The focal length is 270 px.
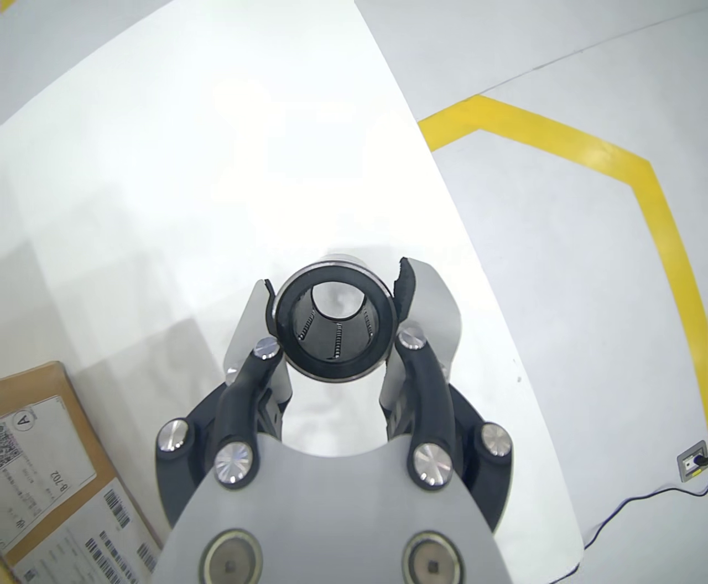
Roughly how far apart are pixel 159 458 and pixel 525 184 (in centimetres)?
96.0

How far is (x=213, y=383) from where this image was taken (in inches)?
8.19

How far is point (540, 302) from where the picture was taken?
0.752 meters

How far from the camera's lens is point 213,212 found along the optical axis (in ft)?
0.652

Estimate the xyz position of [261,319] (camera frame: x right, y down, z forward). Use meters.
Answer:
(-0.031, 0.014, 0.101)

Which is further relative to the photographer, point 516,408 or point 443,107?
point 443,107

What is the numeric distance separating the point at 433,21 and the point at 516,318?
95.0 centimetres

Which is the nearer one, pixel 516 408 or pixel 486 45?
pixel 516 408

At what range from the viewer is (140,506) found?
22.0 cm

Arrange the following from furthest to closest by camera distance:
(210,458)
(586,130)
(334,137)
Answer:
1. (586,130)
2. (334,137)
3. (210,458)

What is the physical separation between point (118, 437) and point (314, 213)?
0.254m

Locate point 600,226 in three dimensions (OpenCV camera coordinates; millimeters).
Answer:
(776, -171, 725)

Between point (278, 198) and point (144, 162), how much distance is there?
113mm

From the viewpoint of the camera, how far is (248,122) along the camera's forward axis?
7.57 inches

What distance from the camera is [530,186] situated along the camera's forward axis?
0.741 m

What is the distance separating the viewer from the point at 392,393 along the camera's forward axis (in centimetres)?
8.9

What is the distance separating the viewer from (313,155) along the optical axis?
0.190 m
